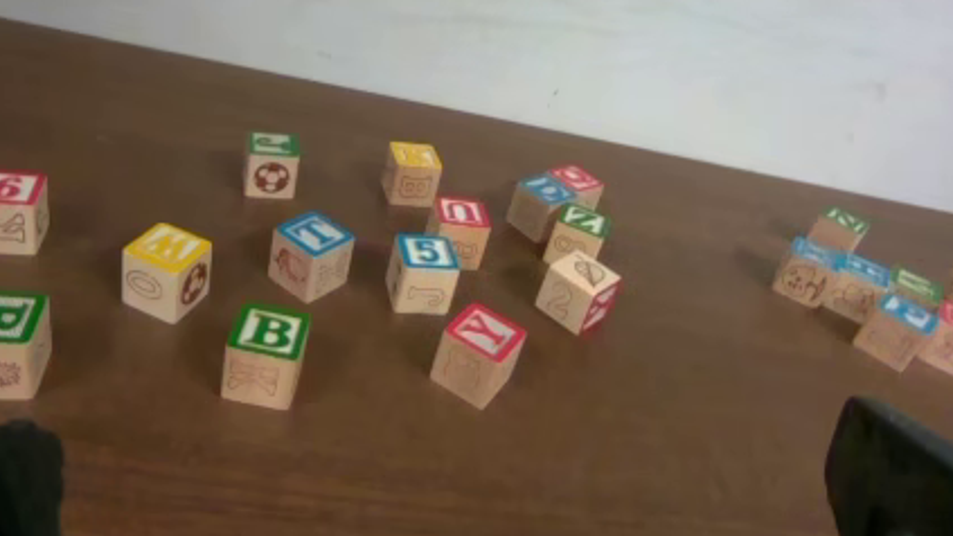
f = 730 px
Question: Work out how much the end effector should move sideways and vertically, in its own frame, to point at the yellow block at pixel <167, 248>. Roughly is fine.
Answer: 119 mm left, 99 mm down.

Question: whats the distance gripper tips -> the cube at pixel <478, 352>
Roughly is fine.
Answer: 237 mm.

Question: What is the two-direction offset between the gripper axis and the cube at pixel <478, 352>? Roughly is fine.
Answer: 25 mm right, 135 mm down.

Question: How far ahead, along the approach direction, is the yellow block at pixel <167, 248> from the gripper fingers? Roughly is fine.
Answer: 225 mm.

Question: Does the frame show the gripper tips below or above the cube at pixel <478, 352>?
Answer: Below.

